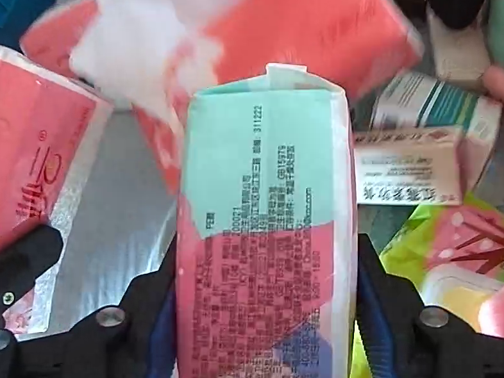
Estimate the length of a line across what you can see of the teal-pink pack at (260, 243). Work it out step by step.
Physical size: about 4.4 cm
Endpoints: (177, 243), (356, 243)
Apparent size = 356 - 177 = 179 px
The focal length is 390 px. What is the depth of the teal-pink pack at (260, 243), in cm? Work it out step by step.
Depth = focal length * physical size / apparent size = 390 * 4.4 / 179 = 9.6 cm
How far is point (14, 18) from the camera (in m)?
0.299
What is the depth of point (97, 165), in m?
0.276
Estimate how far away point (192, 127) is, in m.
0.102
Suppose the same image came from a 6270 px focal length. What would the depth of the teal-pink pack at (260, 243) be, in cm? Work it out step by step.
Depth = focal length * physical size / apparent size = 6270 * 4.4 / 179 = 154.1 cm
